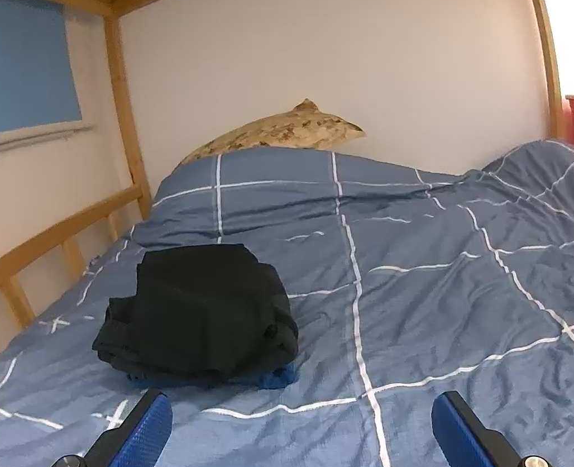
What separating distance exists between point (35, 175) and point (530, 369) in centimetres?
129.8

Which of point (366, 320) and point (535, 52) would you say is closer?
point (366, 320)

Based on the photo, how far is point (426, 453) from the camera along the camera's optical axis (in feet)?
0.866

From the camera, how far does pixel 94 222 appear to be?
1.037 meters

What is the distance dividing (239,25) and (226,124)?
17.24 inches

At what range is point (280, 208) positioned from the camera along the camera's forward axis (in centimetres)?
95.1

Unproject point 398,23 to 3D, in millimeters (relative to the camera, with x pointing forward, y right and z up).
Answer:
(1170, 431, 886)

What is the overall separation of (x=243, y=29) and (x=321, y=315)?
1.221 metres

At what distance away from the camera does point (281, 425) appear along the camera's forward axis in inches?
12.83

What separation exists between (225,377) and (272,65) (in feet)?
4.028

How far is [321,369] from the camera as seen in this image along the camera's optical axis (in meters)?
0.417

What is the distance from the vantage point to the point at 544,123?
1.194 metres

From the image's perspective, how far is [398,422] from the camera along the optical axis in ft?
1.021

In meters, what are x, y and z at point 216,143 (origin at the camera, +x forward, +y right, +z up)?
(1.093, -0.230, 0.300)

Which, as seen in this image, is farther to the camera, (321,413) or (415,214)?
(415,214)

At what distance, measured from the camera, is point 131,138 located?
1363 mm

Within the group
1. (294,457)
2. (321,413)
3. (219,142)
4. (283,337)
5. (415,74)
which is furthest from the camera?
(415,74)

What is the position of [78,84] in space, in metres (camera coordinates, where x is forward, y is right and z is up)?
(1.114, -0.831, 0.645)

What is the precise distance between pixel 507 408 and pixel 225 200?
0.822m

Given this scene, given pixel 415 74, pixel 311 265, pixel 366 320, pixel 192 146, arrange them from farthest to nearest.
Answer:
pixel 192 146
pixel 415 74
pixel 311 265
pixel 366 320

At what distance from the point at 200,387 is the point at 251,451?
0.135 metres

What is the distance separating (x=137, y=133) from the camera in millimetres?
1382

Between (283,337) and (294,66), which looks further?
(294,66)
